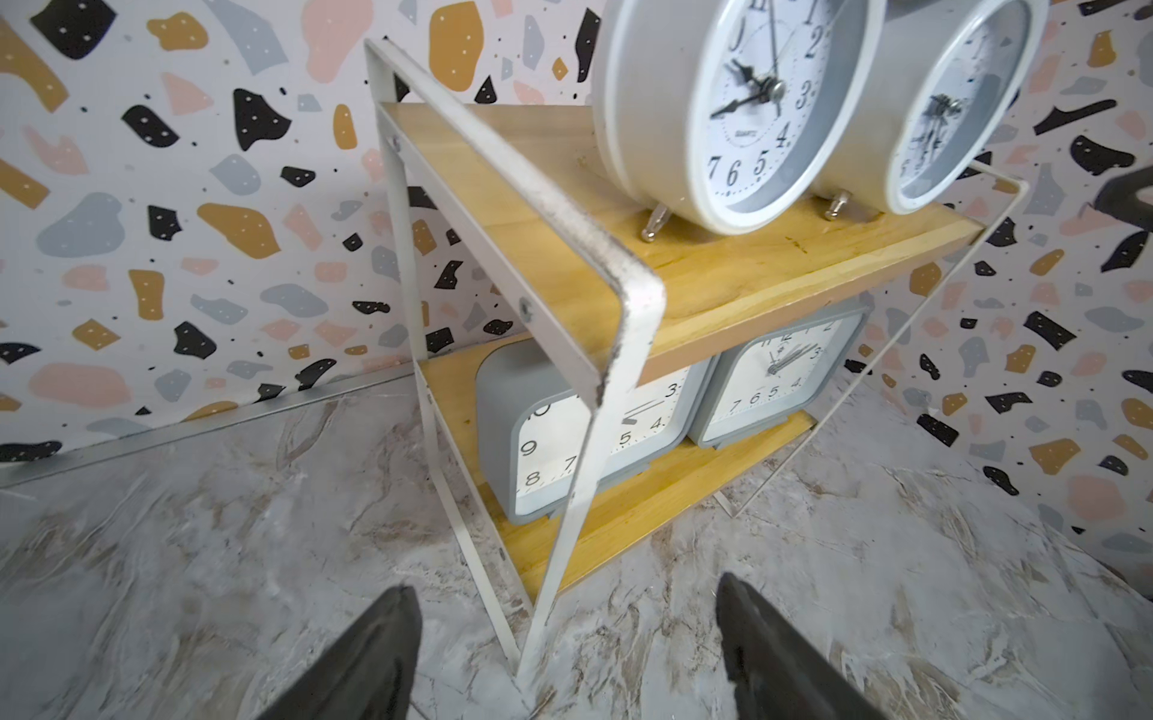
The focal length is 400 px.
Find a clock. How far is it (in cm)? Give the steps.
Location: (742, 133)
Opposite edges: (594, 119), (847, 119)
Size in pixels = 847 - 594 = 253 px
Real size: about 8.9 cm
Distance = focal length * real size / size in pixels = 400 * 8.9 / 253 = 14.1 cm
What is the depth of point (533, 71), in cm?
42.3
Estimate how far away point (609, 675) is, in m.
0.343
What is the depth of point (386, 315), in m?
0.502
